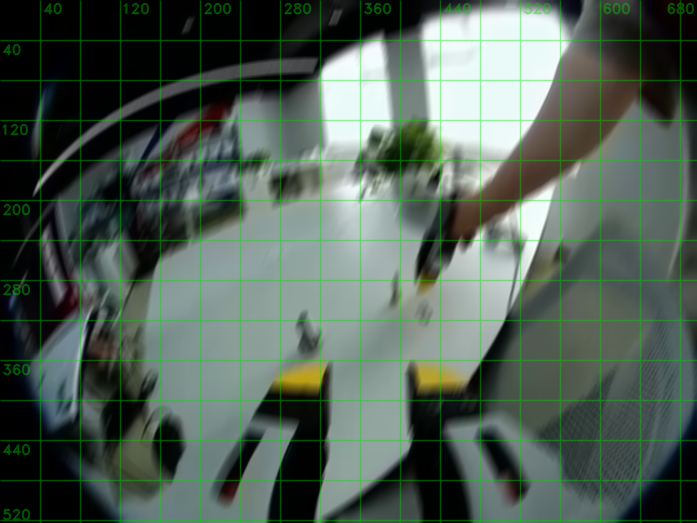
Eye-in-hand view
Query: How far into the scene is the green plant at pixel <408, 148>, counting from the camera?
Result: 931 mm
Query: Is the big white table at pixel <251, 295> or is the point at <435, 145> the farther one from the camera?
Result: The point at <435, 145>
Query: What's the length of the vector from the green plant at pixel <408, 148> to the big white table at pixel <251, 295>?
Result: 869 mm
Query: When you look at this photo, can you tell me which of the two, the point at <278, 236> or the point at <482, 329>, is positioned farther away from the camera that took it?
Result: The point at <278, 236>
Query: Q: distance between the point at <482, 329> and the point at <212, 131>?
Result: 6350 mm
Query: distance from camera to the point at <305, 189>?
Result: 3816 mm
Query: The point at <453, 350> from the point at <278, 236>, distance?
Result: 678 mm
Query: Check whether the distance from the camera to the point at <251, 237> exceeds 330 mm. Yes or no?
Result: Yes
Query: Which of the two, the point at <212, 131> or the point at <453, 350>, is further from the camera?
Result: The point at <212, 131>
